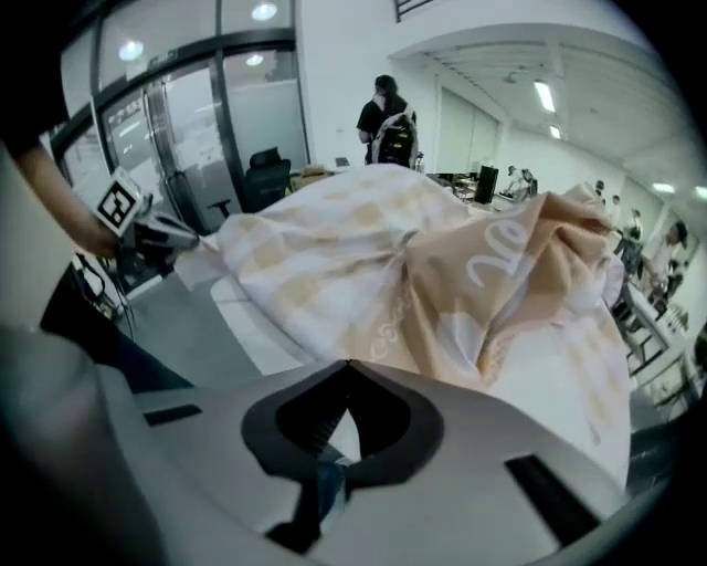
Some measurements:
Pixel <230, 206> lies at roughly 6.1 feet from the camera.
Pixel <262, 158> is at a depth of 4.2 feet.
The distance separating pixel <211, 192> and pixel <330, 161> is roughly 5.3 feet.
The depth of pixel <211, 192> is 5.3 feet.
